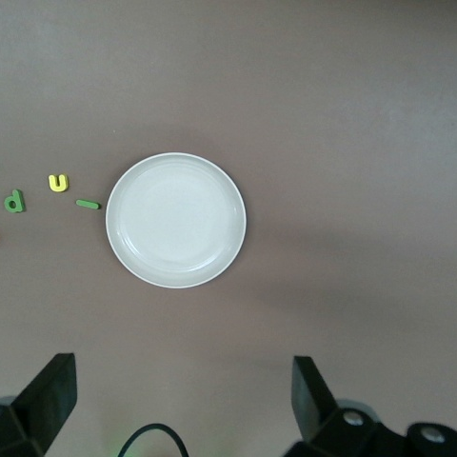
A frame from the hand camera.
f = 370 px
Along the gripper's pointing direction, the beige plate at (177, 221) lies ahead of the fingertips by 15.3 in.
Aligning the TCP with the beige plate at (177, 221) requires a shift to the left.
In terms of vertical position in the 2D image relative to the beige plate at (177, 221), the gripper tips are further down.
